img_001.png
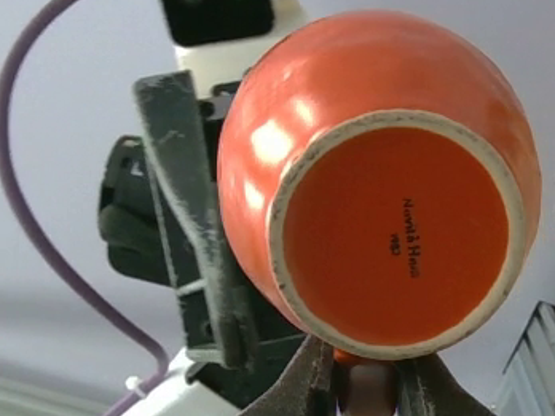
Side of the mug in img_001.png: right.
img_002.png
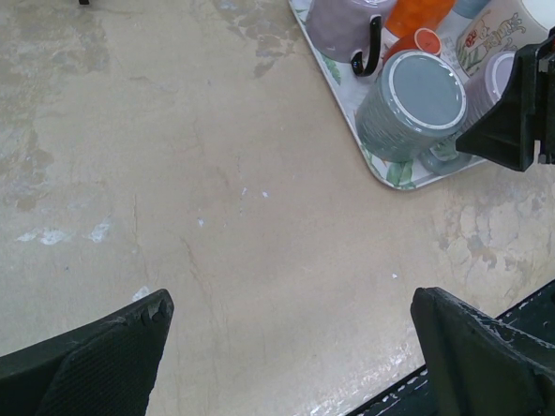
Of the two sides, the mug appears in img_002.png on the right.
